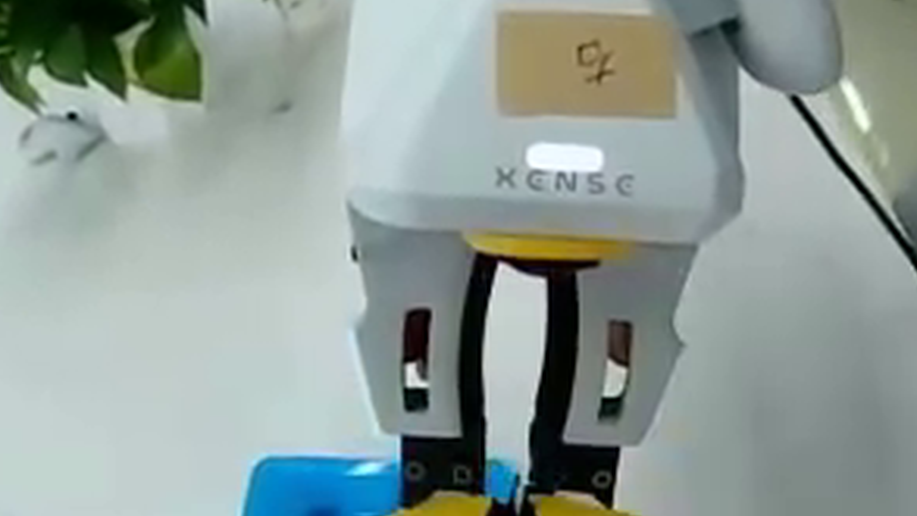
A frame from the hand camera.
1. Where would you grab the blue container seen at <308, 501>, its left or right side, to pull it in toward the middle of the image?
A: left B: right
B
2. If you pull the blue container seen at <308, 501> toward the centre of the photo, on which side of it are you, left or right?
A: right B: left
A
